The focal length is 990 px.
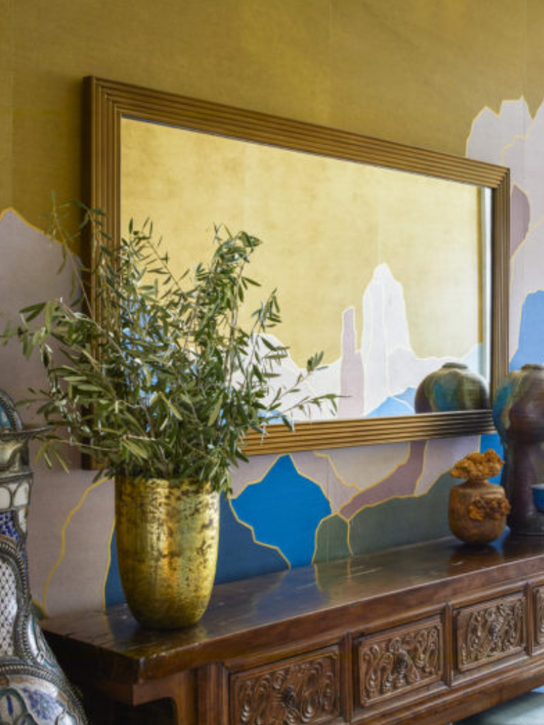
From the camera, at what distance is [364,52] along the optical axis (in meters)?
2.76

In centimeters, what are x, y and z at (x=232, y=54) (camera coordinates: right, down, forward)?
(-10, -75, 243)

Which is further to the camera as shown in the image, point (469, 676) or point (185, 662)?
point (469, 676)

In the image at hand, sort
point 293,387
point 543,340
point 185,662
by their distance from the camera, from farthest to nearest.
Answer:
point 543,340 > point 293,387 > point 185,662

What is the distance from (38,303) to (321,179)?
2.93 ft

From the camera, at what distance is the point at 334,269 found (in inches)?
103

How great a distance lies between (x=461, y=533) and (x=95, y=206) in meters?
1.35

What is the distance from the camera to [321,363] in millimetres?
2577

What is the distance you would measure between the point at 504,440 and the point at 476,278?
524 mm

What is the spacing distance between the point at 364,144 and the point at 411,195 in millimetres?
249

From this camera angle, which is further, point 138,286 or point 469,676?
point 469,676

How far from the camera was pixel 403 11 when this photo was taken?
2.88 meters

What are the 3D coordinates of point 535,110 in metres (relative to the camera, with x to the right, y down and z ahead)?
(0.90, -0.87, 3.37)

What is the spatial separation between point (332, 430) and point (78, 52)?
1.11 m

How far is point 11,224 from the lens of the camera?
6.66ft

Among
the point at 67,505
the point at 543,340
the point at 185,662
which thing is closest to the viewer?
the point at 185,662

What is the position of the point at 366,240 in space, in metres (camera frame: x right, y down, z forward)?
(0.26, -0.34, 2.72)

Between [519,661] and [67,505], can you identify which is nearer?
[67,505]

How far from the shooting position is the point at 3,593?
166cm

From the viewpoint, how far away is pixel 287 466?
8.39ft

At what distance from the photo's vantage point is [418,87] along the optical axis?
9.63 feet

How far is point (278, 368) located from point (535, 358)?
4.20ft

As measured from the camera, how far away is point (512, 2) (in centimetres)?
328
